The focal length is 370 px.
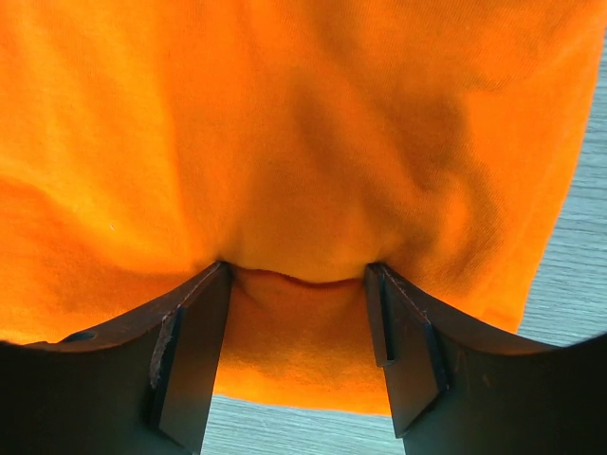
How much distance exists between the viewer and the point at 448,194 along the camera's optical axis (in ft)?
0.390

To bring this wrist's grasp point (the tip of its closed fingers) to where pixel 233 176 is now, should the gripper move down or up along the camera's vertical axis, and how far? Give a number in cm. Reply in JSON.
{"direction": "up", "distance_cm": 3.5}

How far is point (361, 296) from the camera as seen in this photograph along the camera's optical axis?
141 mm

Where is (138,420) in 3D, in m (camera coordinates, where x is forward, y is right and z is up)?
(0.071, -0.032, -0.037)

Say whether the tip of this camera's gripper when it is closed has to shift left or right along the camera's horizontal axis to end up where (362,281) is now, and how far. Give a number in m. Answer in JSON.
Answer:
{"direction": "right", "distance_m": 0.025}

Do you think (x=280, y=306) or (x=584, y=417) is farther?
(x=280, y=306)

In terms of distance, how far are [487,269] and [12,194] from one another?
172 millimetres

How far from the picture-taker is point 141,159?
123 millimetres

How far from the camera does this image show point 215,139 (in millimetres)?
119

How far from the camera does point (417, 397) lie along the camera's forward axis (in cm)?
8.9

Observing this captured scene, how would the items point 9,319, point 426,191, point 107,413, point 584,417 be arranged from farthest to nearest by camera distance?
point 9,319, point 426,191, point 107,413, point 584,417

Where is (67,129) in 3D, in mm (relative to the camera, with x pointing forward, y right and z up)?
(120, -77, 32)

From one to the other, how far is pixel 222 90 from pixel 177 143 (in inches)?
0.91

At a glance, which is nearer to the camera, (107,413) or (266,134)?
(107,413)

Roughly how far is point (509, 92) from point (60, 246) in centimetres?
16.2

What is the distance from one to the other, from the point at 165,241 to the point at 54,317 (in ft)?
0.181

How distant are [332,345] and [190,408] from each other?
0.060 metres

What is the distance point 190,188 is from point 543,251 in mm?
130

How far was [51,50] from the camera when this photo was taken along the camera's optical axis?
0.109 m

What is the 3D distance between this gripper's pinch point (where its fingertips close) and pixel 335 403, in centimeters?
5.7

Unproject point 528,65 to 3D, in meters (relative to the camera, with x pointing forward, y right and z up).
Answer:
(0.102, 0.062, 0.045)

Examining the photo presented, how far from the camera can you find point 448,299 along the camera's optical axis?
13.4 centimetres

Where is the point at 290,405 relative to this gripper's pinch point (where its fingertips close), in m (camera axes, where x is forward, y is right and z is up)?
(0.011, -0.003, -0.059)

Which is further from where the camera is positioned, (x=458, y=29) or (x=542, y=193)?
(x=542, y=193)

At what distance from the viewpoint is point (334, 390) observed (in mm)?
147

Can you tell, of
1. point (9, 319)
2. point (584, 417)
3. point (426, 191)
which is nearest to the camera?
point (584, 417)

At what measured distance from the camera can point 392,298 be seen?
115 millimetres
